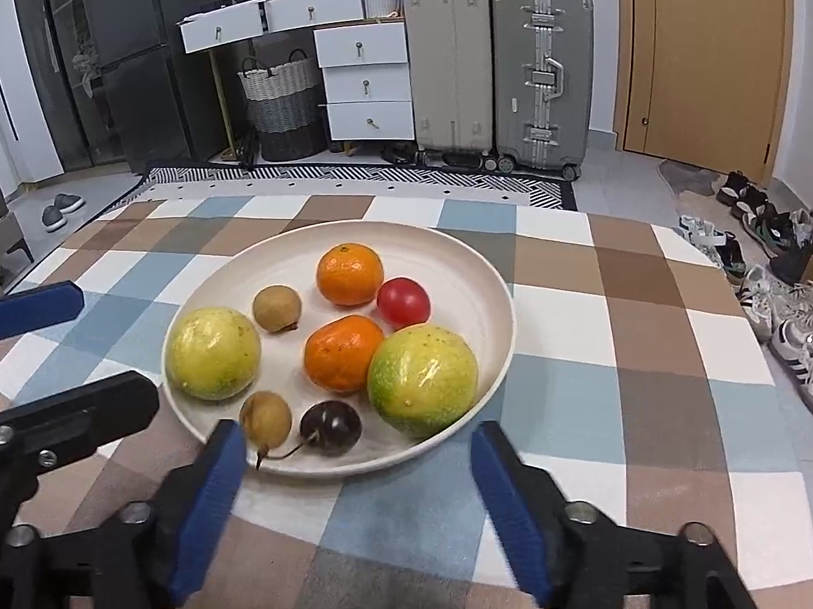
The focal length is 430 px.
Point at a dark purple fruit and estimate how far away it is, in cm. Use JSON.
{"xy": [332, 424], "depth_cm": 17.9}
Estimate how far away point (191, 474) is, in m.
0.087
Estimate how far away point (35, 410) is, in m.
0.086
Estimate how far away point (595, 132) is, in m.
1.617
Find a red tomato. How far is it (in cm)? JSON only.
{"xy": [401, 302], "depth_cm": 23.3}
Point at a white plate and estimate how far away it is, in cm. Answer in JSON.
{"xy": [471, 302], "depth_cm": 25.1}
